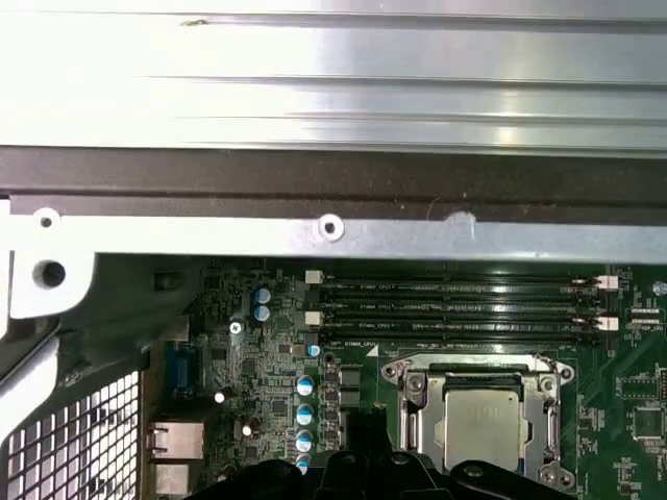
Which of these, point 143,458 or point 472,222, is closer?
point 472,222

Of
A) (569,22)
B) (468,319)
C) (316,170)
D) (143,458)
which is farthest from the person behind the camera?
(569,22)

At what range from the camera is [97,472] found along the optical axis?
14.9cm

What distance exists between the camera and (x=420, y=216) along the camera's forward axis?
7.2 centimetres

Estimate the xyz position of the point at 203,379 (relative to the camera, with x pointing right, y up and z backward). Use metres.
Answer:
(-0.068, -0.065, -0.218)

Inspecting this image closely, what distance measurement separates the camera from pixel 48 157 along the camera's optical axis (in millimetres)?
72

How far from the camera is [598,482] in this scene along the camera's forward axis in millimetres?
217

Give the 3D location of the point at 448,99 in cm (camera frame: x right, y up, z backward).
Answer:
(7.1, 9.6, -25.2)

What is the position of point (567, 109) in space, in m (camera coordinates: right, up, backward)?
(0.144, 0.090, -0.251)

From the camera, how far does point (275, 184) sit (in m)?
0.072

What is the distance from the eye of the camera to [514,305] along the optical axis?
219 millimetres

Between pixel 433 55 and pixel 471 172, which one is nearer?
pixel 471 172

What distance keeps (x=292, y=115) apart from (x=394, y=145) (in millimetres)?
65

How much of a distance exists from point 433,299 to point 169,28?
0.745 ft

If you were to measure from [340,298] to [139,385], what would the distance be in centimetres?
10.3

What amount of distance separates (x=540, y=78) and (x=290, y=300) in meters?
0.202

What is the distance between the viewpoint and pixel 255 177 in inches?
2.82

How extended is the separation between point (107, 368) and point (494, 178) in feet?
0.486

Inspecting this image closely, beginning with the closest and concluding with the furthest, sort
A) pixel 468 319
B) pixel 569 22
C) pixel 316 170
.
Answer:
1. pixel 316 170
2. pixel 468 319
3. pixel 569 22

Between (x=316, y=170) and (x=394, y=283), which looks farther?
(x=394, y=283)

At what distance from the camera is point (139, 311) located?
126 millimetres

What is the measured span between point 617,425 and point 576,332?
0.183 feet

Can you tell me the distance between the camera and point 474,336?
0.715 ft
